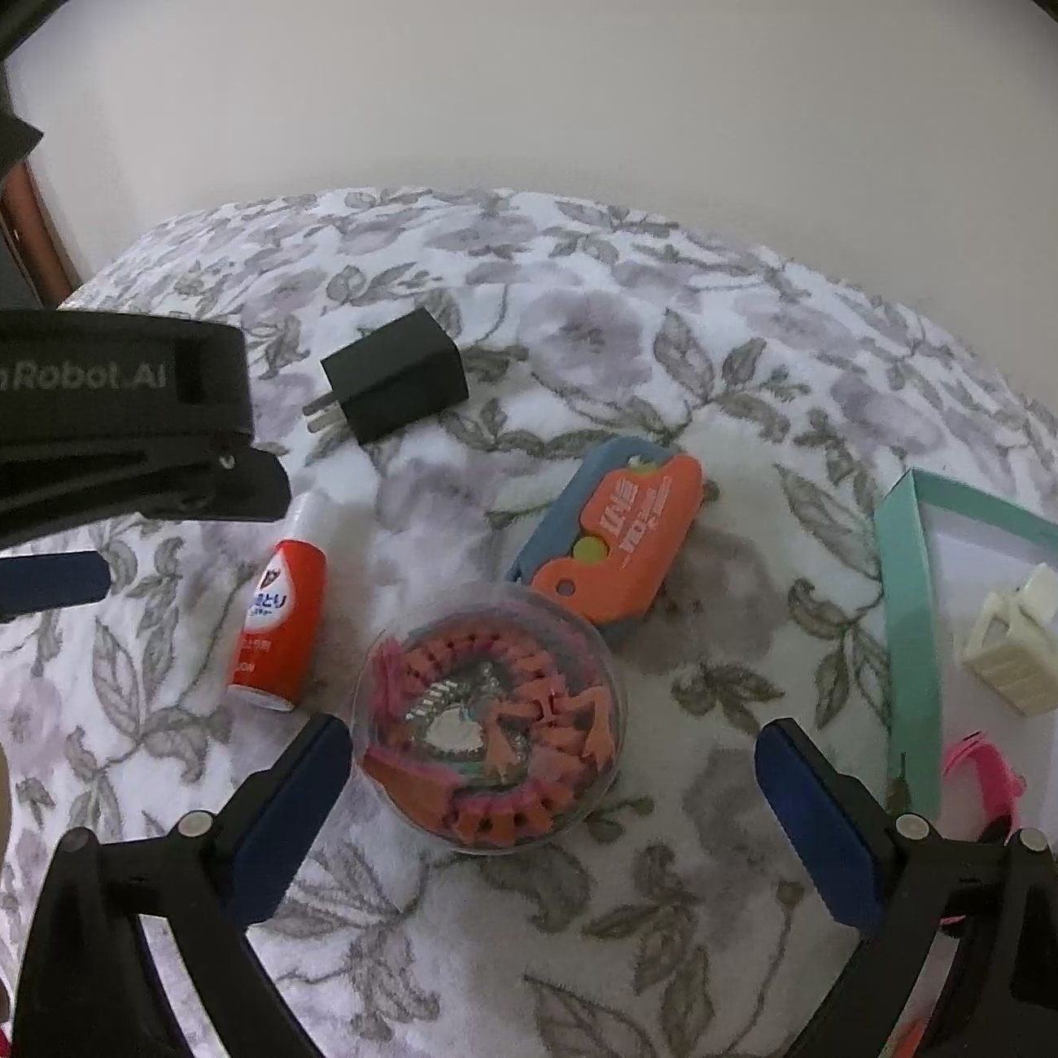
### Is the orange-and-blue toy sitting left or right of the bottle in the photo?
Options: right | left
right

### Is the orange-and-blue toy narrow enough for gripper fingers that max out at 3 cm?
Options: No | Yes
No

